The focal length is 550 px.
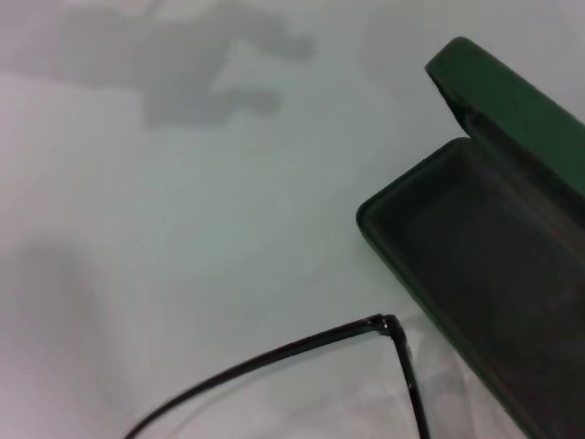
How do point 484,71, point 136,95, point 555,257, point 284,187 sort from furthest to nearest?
1. point 136,95
2. point 284,187
3. point 555,257
4. point 484,71

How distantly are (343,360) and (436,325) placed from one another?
0.035 meters

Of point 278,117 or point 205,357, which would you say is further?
point 278,117

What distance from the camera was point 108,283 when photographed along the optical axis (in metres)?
0.238

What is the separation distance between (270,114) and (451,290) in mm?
116

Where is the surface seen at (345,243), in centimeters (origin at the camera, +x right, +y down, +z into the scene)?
(1.9, 0.9, 21.8)

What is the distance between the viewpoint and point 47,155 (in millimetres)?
280

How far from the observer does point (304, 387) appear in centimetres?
19.8

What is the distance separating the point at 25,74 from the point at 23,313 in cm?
14.6

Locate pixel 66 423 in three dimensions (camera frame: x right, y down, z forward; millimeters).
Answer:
(-89, 78, 215)

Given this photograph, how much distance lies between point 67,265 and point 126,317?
4.2cm

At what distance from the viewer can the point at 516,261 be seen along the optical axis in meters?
0.194

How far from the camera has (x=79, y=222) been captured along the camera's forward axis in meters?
0.256

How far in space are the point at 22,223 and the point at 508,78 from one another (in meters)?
0.222

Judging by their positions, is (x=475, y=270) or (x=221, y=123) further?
(x=221, y=123)

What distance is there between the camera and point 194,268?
0.230 m

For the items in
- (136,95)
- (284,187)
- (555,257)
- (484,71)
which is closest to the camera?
(484,71)

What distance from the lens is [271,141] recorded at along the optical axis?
0.815 feet

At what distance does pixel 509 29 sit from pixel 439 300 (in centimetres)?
12.7

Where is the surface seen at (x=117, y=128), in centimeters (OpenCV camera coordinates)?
(-9.0, -4.6, 27.6)

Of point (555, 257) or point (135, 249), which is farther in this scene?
point (135, 249)

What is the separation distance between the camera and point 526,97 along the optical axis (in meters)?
0.153

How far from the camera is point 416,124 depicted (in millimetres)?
233
